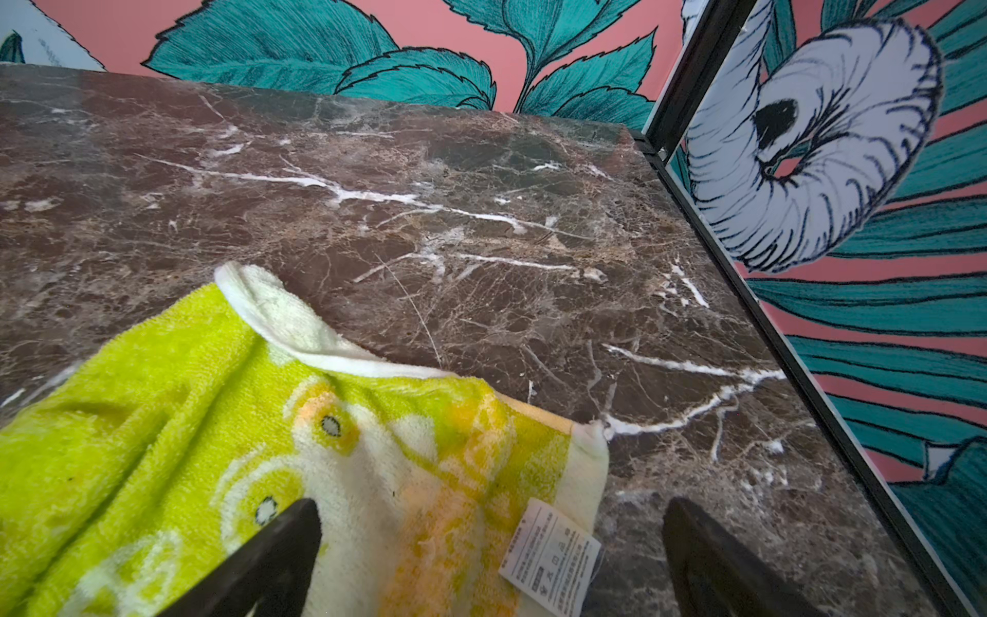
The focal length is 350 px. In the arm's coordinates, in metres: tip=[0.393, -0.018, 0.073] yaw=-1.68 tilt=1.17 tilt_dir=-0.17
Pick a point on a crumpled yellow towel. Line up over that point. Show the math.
Crumpled yellow towel: at (214, 438)
Where the gripper would land: (471, 547)
Offset right in the picture ~ -0.111 m
Offset up in the picture ~ 0.035 m
Picture right, in the arm's axes = (cos(yaw), sin(yaw)) = (cos(-1.68), sin(-1.68)) = (-0.109, -0.994)
Picture up, in the arm's axes = (-sin(yaw), cos(yaw)) = (0.994, -0.109)
Move = offset right * picture right + offset up * picture up = -0.111 * (-0.109, -0.994) + 0.035 * (0.994, -0.109) = (0.047, 0.107) m
Target = tip + move = (0.393, -0.018) + (0.047, 0.107) = (0.440, 0.089) m
Length of the move = sqrt(0.047**2 + 0.107**2) = 0.117 m
Lined up before the move (within 0.02 m)? 0.117 >= 0.02, so no
